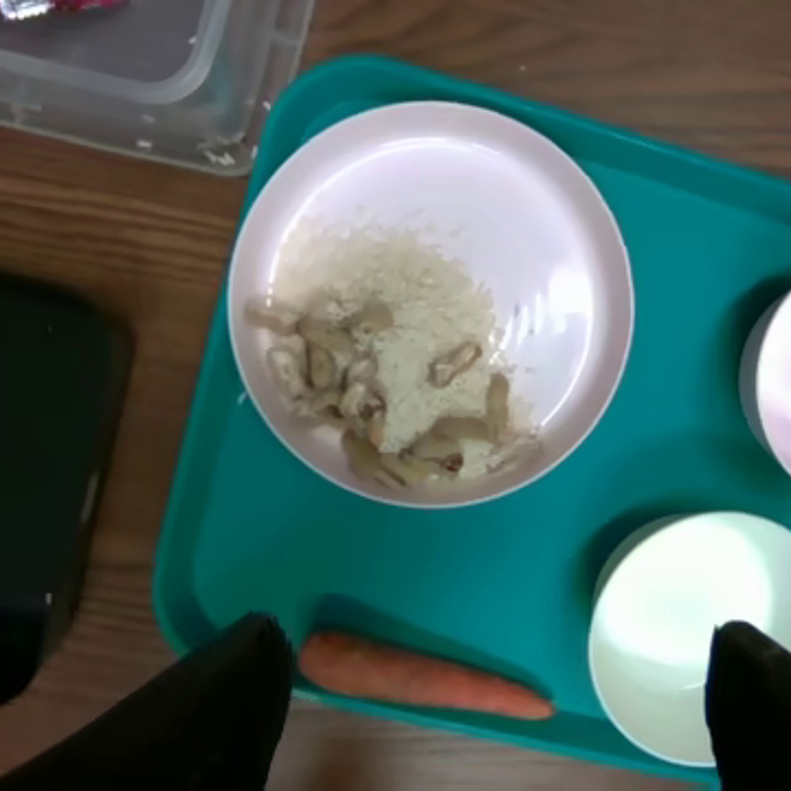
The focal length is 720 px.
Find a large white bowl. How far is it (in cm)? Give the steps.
Pixel: (438, 168)
Opposite edges: (287, 160), (573, 446)
Apparent size = sqrt((573 - 287)^2 + (446 - 160)^2) = 404 px
True size ≈ 18.6 cm
Depth = focal length * true size / apparent size = 720 * 18.6 / 404 = 33.1 cm
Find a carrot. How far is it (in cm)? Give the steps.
Pixel: (359, 669)
Opposite edges: (301, 653), (551, 715)
Apparent size = sqrt((551 - 301)^2 + (715 - 653)^2) = 258 px
True size ≈ 12.7 cm
Depth = focal length * true size / apparent size = 720 * 12.7 / 258 = 35.4 cm
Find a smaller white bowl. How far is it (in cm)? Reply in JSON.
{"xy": [706, 570], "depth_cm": 36.0}
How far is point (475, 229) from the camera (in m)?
0.34
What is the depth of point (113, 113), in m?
0.30
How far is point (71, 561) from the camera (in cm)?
33.1
